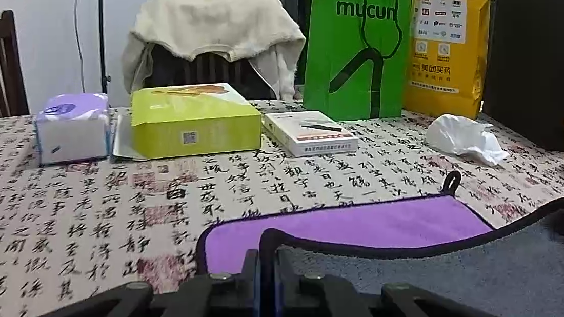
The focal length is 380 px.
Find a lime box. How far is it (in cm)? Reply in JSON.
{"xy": [196, 124], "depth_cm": 49.3}
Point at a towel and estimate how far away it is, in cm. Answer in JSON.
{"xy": [351, 222], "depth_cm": 36.1}
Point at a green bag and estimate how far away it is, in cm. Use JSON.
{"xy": [354, 48], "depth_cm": 64.7}
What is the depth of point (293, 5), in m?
2.13
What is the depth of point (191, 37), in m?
1.38
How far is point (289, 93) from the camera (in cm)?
154.8
